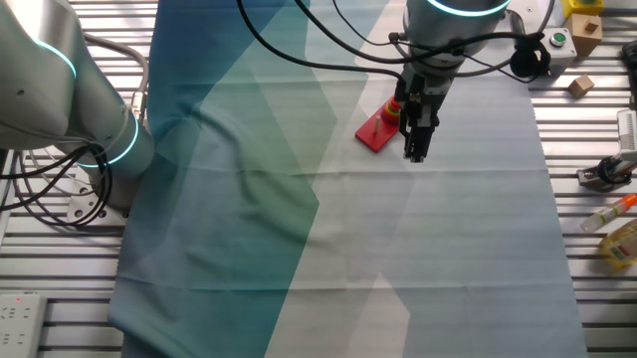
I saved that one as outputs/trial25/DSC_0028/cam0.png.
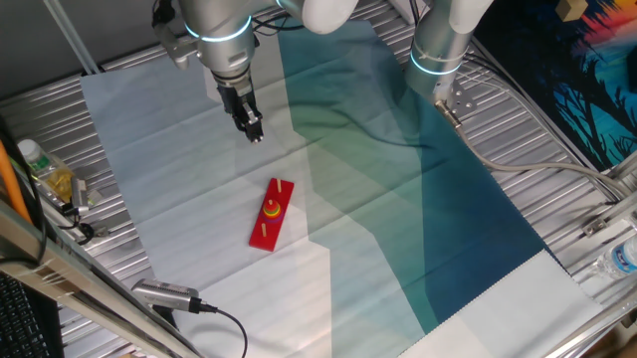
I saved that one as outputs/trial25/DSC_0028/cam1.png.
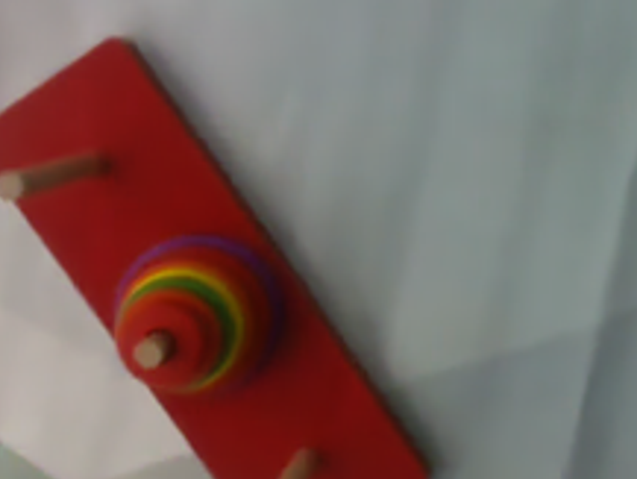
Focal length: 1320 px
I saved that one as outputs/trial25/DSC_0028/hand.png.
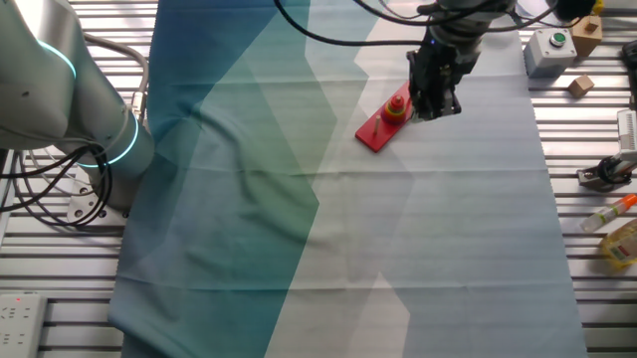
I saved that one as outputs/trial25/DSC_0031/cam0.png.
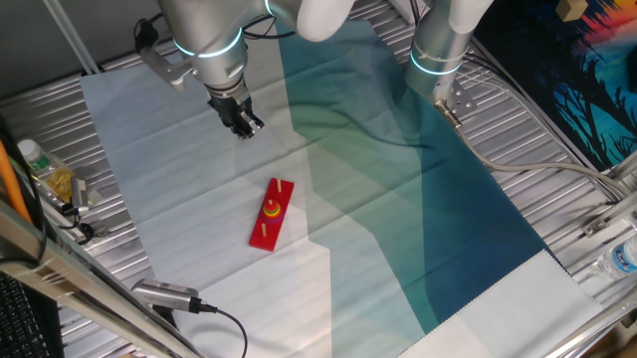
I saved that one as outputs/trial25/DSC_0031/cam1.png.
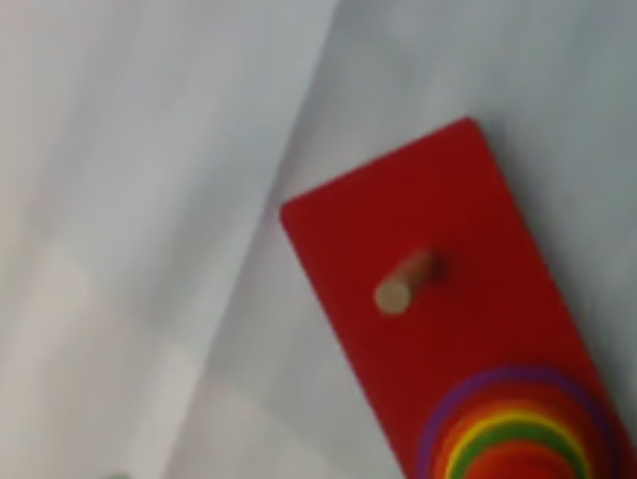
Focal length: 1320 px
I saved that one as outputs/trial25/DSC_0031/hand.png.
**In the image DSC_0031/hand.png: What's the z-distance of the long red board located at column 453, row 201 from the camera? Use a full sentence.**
The long red board located at column 453, row 201 sits 0.351 meters from the camera.

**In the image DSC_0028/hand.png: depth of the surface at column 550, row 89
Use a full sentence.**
The surface at column 550, row 89 has a depth from the camera of 0.426 meters.

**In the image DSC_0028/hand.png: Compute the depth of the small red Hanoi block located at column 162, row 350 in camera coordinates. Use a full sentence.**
The small red Hanoi block located at column 162, row 350 is at a depth of 0.385 meters.

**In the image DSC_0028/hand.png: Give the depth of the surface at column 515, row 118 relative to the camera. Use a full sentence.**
Measured from the camera, the surface at column 515, row 118 is 0.429 meters away.

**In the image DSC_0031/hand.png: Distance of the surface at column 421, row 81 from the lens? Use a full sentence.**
The distance between the camera and the surface at column 421, row 81 comes out to 0.360 meters.

